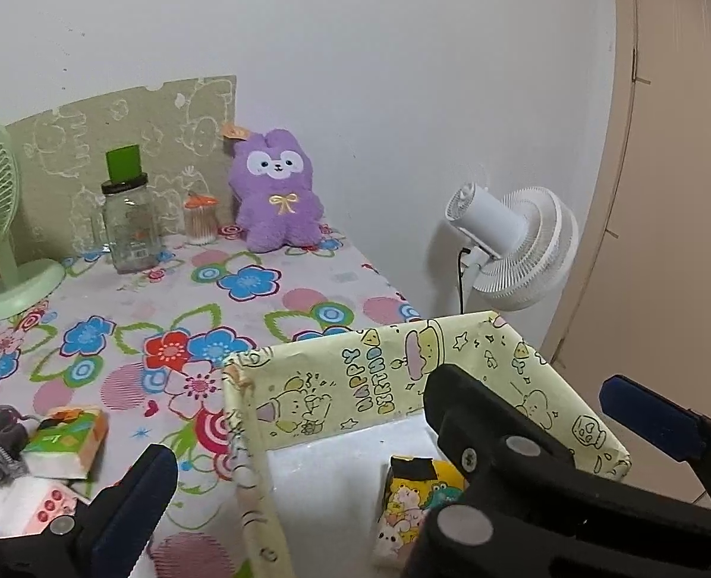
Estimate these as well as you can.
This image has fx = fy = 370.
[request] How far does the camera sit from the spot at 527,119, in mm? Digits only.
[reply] 802
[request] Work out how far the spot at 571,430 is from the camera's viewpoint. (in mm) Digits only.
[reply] 183
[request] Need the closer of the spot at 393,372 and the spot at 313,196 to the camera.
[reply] spot at 393,372
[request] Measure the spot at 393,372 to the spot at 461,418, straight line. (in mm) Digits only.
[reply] 161
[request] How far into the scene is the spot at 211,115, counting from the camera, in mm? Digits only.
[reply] 550
